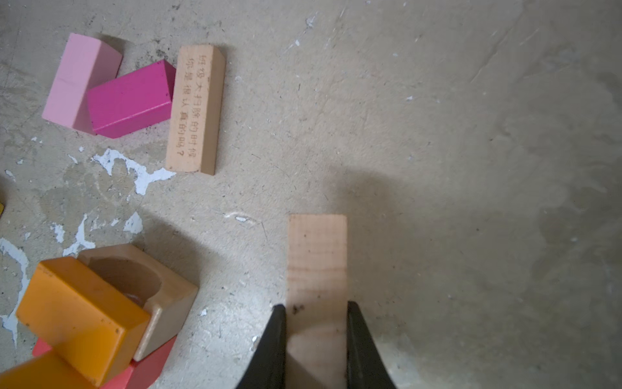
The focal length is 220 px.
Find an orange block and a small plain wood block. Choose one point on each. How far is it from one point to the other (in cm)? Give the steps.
Orange block: at (74, 310), depth ~ 10.0 cm
Small plain wood block: at (316, 307), depth ~ 8.5 cm
Gap in the image plane ~ 11.1 cm
Depth gap = 10.0 - 8.5 = 1.5 cm
Total distance = sqrt(gap in the image plane**2 + depth gap**2) = sqrt(11.1**2 + 1.5**2) = 11.2 cm
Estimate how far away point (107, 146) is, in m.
0.159
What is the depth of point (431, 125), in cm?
12.6
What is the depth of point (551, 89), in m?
0.118
